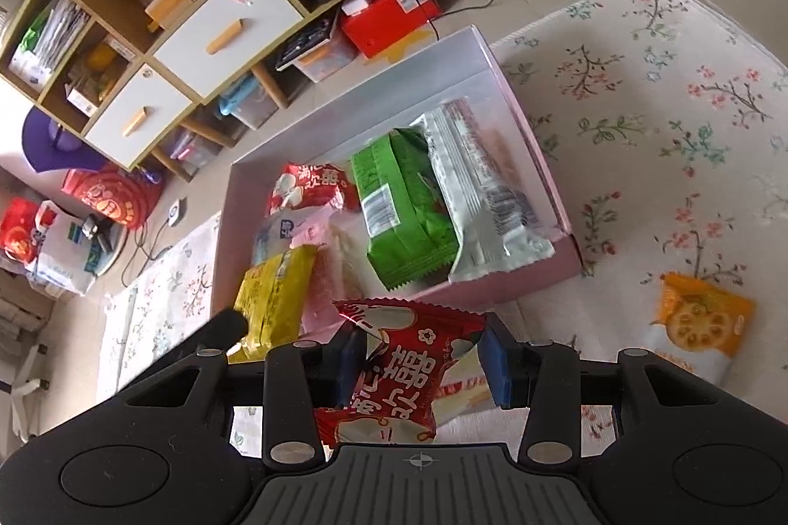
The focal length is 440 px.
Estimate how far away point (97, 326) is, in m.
1.29
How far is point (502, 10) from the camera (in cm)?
89.1
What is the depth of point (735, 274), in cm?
17.7
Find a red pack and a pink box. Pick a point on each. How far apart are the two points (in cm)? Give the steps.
Red pack: pixel (302, 186), depth ≈ 32.8 cm
Pink box: pixel (456, 67), depth ≈ 33.0 cm
Difference across the image ≈ 15.1 cm
Depth difference = 33.0 - 32.8 = 0.2 cm
Straight-line distance = √(difference across the image² + depth difference²) = √(15.1² + 0.2²) = 15.1 cm
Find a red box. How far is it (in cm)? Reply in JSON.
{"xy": [397, 13], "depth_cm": 96.9}
